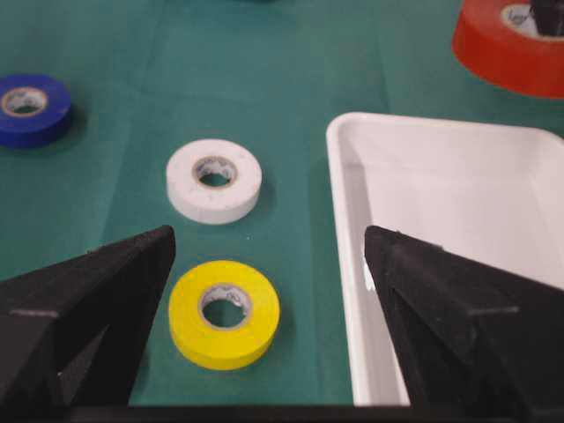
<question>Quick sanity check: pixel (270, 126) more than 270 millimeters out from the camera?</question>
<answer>Yes.</answer>
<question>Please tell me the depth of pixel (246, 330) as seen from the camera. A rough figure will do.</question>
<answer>About 36 centimeters.</answer>
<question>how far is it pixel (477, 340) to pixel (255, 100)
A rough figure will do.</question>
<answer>About 46 centimeters.</answer>
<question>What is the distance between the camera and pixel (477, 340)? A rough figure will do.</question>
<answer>About 9 centimeters.</answer>
